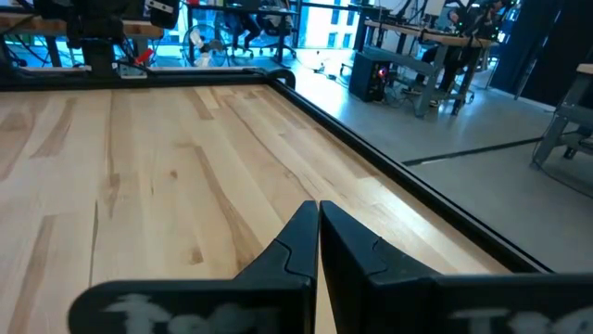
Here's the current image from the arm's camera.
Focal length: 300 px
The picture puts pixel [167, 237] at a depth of 289 mm.
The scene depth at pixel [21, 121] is 459 mm.
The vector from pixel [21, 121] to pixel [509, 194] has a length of 2482 mm.
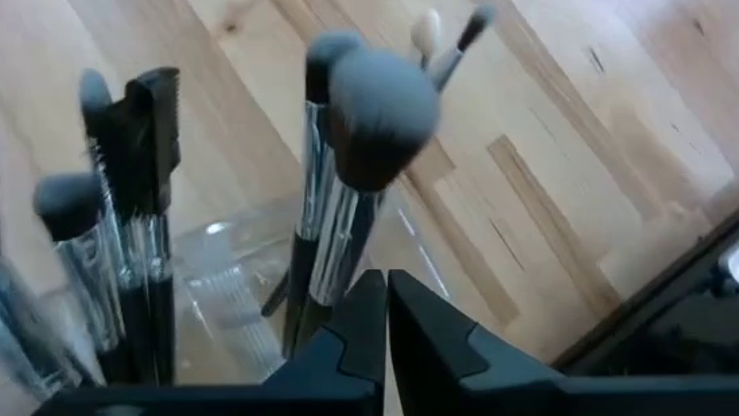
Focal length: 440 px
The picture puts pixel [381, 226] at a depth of 195 mm.
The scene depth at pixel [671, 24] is 229 mm.
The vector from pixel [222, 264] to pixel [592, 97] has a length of 191 mm.
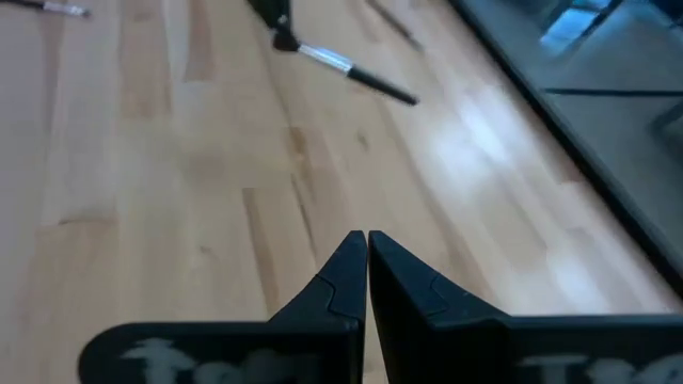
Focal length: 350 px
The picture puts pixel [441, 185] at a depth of 349 mm.
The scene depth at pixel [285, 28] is 280 mm.
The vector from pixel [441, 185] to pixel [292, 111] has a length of 165 mm.
